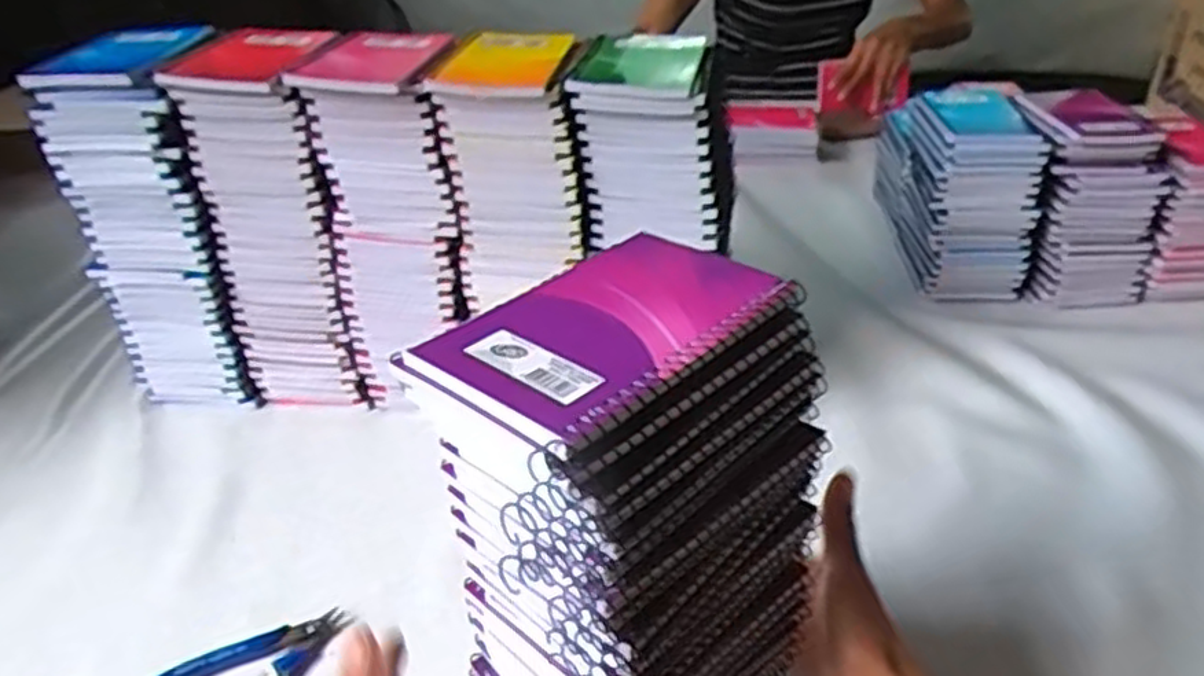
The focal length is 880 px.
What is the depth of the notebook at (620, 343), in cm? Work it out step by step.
Edges: (482, 416), (771, 273)
True size ≈ 11.9 cm
Size in pixels = √((771 - 482)² + (416 - 273)²) = 322 px
Depth = focal length · true size / size in pixels = 880 · 11.9 / 322 = 32.5 cm
